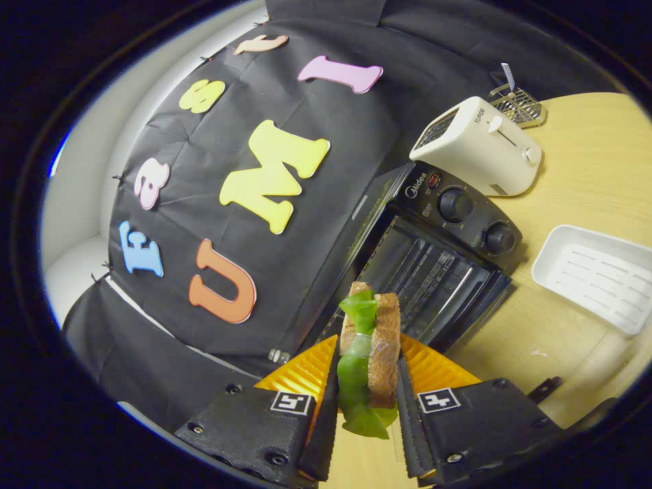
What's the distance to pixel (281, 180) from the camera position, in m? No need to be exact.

0.64

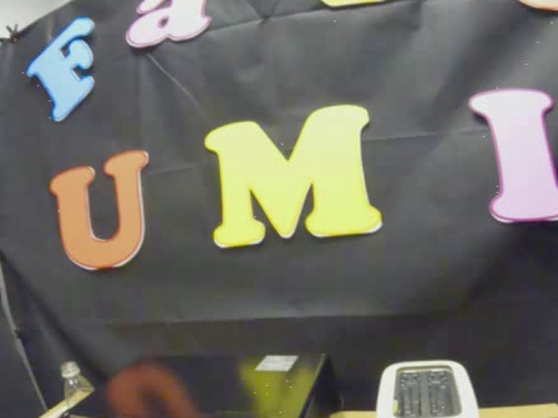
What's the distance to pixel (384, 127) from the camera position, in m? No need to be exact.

0.77

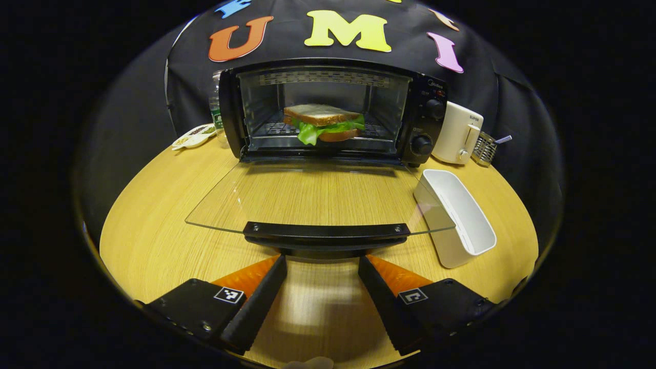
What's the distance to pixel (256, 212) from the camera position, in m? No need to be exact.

0.19

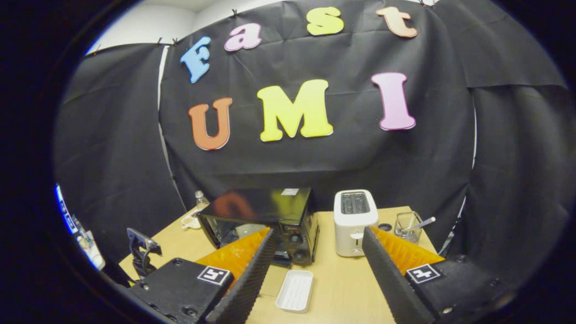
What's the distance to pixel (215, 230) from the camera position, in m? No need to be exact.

0.52

